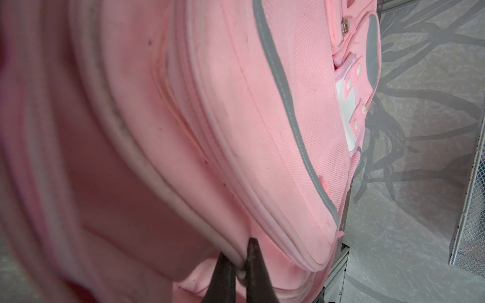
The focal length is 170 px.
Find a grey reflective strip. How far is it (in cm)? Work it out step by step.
Pixel: (371, 49)
Edges: (371, 15), (372, 89)
Size in pixels = √((372 − 371)² + (89 − 15)²) = 74 px
True size ≈ 8.5 cm
Depth = focal length × true size ÷ size in pixels = 170 × 8.5 ÷ 74 = 19.5 cm
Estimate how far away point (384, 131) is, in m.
0.52
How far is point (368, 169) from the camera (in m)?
0.55
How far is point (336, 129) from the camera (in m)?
0.16
